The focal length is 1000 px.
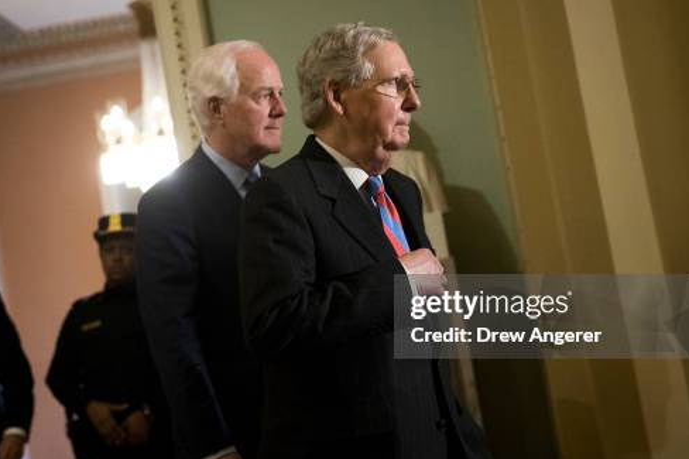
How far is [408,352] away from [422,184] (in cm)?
139

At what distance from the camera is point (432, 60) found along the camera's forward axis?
122 inches

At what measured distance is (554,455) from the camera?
9.80ft

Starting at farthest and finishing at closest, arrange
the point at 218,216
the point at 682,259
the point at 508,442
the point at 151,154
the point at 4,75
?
the point at 4,75, the point at 151,154, the point at 508,442, the point at 682,259, the point at 218,216

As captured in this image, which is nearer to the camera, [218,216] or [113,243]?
[218,216]

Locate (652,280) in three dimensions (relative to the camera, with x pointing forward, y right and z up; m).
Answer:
(2.45, 0.75, -0.12)

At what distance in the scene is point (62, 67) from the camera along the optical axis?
8.68 meters

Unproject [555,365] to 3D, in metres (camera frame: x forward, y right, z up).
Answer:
(2.86, 0.60, -0.38)

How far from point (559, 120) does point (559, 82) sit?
11 centimetres

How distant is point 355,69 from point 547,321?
55 cm

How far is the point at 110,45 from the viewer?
8.64 metres

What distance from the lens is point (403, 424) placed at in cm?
151

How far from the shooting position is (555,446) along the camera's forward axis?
298cm

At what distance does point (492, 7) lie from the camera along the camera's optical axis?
9.84 feet

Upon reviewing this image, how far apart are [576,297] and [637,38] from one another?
2.76 feet

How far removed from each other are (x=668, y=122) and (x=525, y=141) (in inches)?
20.1

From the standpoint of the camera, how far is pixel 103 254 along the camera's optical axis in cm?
367

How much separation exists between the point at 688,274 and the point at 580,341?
13.2 inches

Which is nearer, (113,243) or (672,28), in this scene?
(672,28)

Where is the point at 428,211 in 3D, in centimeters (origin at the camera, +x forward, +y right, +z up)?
(288, 24, 5)

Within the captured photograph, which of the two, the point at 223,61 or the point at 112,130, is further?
the point at 112,130

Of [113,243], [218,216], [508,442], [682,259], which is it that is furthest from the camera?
[113,243]

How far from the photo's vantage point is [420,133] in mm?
3087
